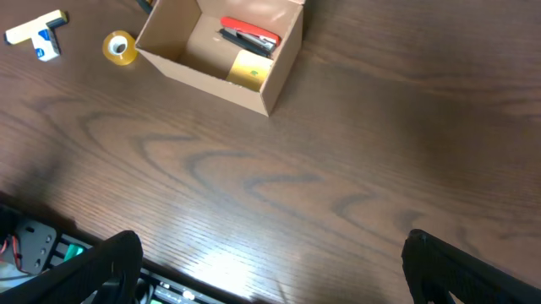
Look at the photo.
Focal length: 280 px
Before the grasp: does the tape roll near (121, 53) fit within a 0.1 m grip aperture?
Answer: yes
